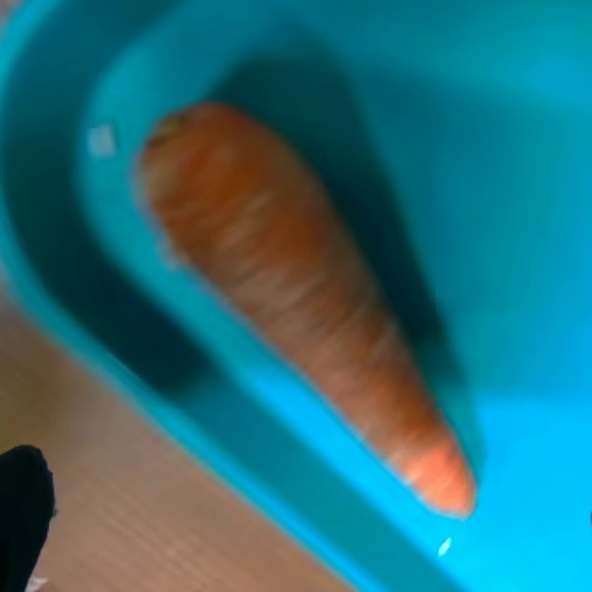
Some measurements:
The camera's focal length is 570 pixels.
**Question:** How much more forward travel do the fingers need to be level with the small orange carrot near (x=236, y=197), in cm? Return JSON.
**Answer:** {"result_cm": 1.4}

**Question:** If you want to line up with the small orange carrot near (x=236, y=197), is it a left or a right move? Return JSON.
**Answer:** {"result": "left"}

